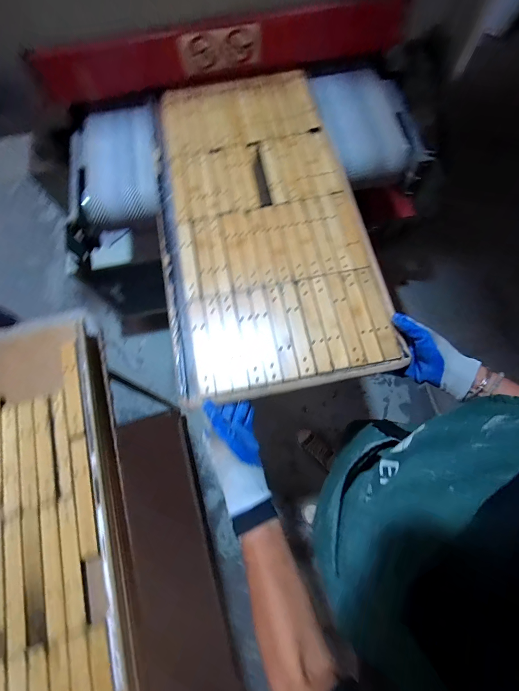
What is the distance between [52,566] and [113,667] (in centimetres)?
16.8

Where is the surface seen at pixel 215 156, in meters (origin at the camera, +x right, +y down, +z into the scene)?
(-0.100, -0.435, 0.714)

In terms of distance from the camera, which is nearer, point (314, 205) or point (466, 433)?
point (466, 433)

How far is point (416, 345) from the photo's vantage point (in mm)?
512

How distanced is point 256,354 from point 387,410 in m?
1.10

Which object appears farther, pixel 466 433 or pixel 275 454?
pixel 275 454

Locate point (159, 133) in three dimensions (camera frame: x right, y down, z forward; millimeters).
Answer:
(-241, -514, 752)

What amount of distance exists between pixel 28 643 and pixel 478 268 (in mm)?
1890

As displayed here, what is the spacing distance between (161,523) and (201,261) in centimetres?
136.2

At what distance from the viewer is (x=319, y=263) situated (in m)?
0.60

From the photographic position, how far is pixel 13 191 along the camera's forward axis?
6.744 ft

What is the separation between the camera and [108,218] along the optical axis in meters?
0.79

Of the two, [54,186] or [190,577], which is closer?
[54,186]

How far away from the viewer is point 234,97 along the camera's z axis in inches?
31.30

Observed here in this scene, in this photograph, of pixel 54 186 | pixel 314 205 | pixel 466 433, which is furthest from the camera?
pixel 54 186

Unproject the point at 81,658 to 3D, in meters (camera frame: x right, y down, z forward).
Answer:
(-0.257, 0.452, 0.449)

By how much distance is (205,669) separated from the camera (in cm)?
105.8

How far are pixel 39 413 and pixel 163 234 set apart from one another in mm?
420

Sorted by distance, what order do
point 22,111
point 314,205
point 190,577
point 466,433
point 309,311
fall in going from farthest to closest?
point 190,577
point 22,111
point 314,205
point 309,311
point 466,433

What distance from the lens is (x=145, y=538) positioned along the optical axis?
1.37m

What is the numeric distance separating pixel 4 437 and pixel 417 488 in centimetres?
66.8

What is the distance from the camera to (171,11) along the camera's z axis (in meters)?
0.78

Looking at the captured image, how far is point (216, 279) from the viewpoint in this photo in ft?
1.98
